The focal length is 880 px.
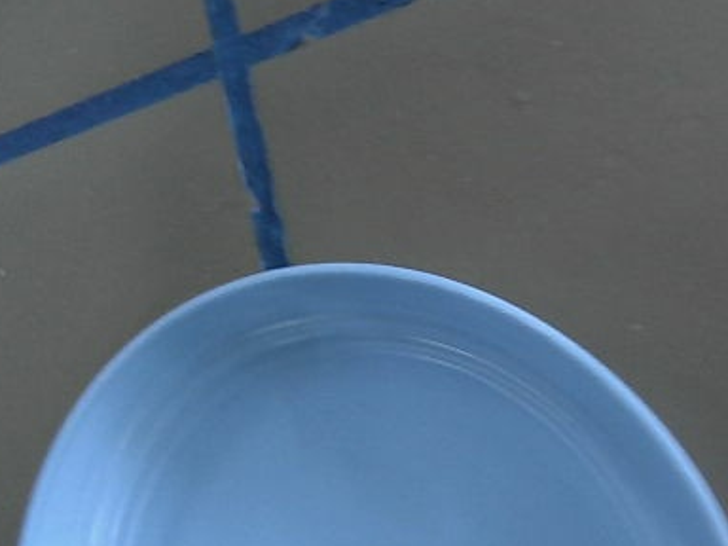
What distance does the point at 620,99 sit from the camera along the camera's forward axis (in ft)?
0.736

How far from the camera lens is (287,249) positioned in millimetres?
257

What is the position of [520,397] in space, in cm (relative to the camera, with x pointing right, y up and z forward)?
(4.0, -3.1, 21.9)

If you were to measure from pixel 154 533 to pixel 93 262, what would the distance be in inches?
3.44

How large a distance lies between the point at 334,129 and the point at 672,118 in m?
0.092

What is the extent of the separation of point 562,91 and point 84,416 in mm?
158

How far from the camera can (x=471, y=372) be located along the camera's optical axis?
0.224 metres

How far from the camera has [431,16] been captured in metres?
0.246

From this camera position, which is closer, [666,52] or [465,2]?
[666,52]

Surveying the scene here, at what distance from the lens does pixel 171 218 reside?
0.273m

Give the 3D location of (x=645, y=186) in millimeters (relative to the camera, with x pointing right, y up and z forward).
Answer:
(71, 22, 219)

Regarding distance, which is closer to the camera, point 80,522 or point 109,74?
point 80,522

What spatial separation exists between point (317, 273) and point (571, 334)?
0.219 ft

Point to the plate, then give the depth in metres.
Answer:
(361, 535), 0.237 metres

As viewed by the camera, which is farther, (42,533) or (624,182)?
(42,533)

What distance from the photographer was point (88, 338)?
11.09 inches

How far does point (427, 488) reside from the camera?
23.0cm

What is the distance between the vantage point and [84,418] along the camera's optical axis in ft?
0.814
